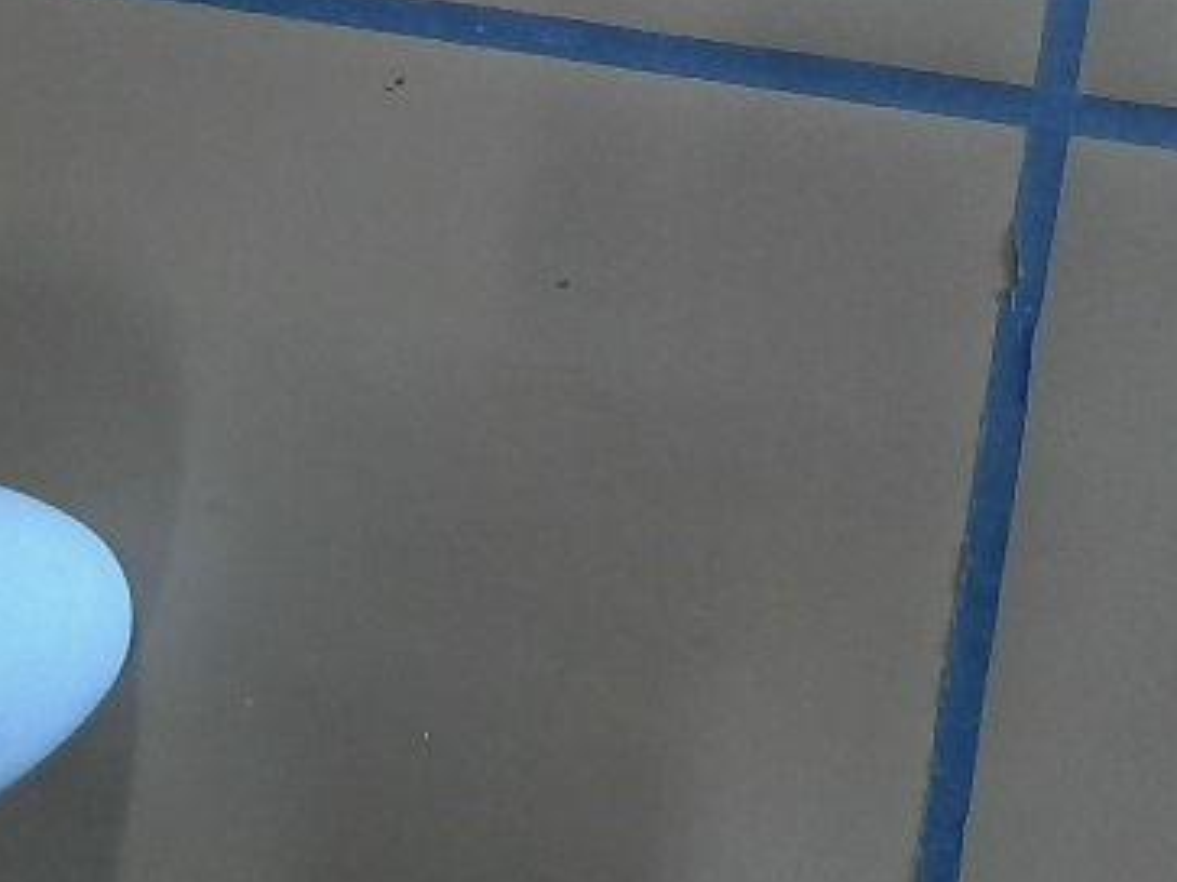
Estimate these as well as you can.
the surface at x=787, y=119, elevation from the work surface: 0 centimeters.
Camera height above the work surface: 36 centimeters.
